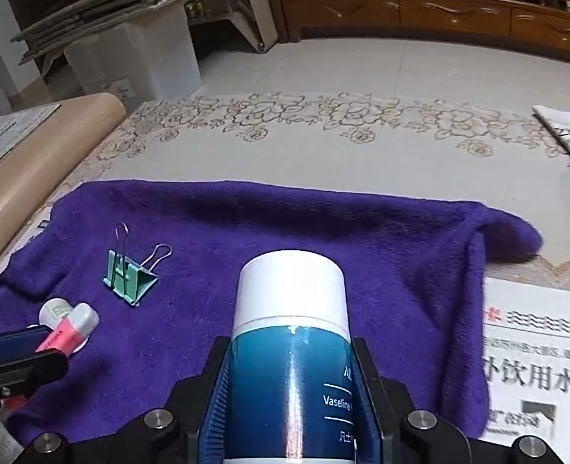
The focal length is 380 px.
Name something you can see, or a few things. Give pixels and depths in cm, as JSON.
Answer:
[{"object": "towel", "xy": [405, 252], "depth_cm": 22.5}]

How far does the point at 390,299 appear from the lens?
0.695 feet

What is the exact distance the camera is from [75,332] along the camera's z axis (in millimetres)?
172

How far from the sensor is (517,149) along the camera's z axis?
0.980 feet

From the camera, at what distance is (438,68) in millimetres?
1396

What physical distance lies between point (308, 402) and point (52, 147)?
0.47 meters

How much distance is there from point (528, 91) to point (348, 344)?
61.69 inches

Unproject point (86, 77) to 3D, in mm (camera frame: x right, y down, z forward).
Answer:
(-910, -725, 1452)

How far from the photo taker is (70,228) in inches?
11.61

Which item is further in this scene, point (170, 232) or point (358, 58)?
point (358, 58)

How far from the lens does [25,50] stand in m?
2.61

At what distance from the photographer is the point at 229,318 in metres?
0.22

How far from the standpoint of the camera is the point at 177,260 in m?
0.27

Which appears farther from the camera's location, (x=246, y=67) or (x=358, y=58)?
(x=246, y=67)

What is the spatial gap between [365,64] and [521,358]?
158.2 cm

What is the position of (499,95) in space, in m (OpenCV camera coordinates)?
(0.804, -0.529, 1.188)

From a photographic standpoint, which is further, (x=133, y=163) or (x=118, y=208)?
(x=133, y=163)

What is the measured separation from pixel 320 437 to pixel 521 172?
11.60 inches
